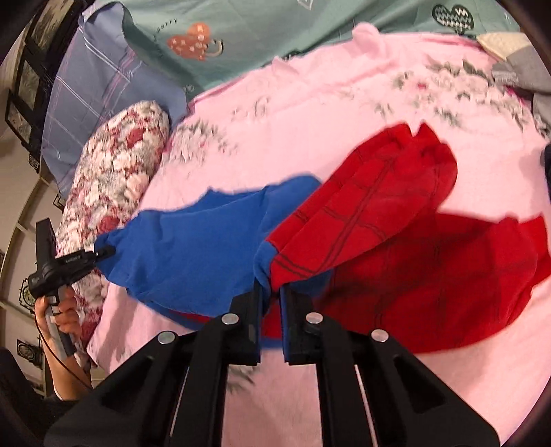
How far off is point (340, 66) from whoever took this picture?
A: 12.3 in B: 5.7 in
A: 12.3 in
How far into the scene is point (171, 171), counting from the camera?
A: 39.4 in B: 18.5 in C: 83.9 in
B: 18.5 in
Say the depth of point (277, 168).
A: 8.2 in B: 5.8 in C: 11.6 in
C: 11.6 in
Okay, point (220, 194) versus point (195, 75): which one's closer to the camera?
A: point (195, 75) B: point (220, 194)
B: point (220, 194)
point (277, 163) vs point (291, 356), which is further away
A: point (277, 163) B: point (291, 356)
A: point (277, 163)
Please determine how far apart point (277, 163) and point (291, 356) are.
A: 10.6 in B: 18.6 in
A: 10.6 in
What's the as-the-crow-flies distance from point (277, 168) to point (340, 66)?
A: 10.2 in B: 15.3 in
A: 10.2 in
